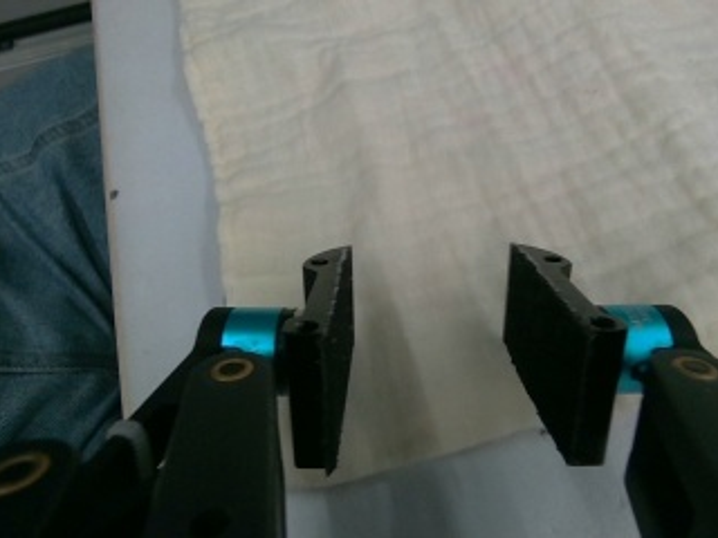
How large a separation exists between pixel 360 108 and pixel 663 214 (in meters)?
0.09

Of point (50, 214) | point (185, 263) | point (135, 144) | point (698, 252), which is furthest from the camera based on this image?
point (50, 214)

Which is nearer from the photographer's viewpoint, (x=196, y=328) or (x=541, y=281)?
(x=541, y=281)

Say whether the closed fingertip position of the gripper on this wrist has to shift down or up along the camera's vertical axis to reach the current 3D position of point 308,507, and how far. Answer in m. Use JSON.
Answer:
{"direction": "down", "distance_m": 0.043}

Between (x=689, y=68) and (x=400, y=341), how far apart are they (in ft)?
0.39

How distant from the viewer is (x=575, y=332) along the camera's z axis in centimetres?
6.5

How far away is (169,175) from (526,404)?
0.386 feet

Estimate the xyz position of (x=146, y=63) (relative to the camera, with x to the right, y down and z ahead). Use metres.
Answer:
(-0.074, -0.072, 0.173)

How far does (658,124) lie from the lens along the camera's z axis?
0.425 feet

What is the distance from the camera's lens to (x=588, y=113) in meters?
0.14

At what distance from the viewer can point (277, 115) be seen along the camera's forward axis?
0.499 ft

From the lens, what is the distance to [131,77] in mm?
171

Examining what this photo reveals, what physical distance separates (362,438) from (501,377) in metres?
0.03

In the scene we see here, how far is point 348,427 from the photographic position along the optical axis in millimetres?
107

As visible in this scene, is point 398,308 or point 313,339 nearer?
point 313,339

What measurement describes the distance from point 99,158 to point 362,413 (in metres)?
0.24

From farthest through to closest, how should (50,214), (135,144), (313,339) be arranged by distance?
(50,214)
(135,144)
(313,339)

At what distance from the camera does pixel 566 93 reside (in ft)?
0.46

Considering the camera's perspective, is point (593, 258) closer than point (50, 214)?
Yes

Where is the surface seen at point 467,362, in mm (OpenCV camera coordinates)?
(25, 21, 109)

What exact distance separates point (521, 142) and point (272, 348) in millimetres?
95

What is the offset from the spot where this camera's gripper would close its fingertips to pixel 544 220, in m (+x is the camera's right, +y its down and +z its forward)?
(0.033, -0.019, 0.010)

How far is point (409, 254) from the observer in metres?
0.12

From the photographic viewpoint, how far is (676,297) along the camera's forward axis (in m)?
0.11

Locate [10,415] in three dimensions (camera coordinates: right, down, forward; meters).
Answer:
(-0.148, 0.062, 0.212)

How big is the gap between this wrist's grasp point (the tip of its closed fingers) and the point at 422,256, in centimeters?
1.4

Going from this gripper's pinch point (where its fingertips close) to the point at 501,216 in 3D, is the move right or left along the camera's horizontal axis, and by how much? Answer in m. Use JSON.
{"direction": "right", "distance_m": 0.023}
